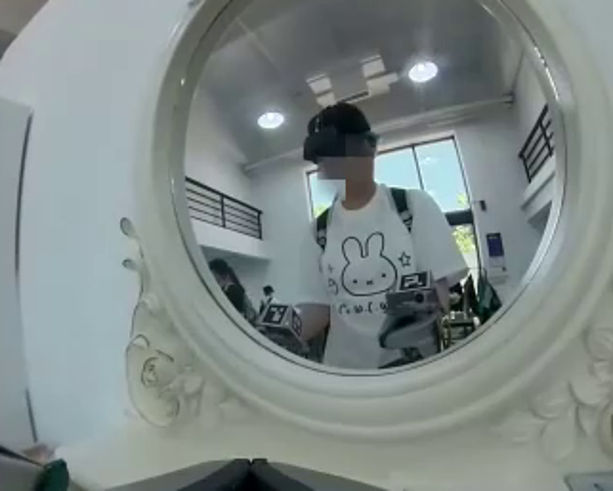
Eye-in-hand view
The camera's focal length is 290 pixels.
Is the distance from the camera to the point at 149,253 smaller than the distance from the camera to the point at 172,465?

No

Camera distance of the point at 155,371? Reply in plain English.

Close to 29.8 cm.

Camera distance of the point at 88,213? Reply in plain English.

The point at 88,213 sits about 47.0 cm away.

Find the depth of the point at 136,258. Reply in plain English.

Maybe 36.2 cm.

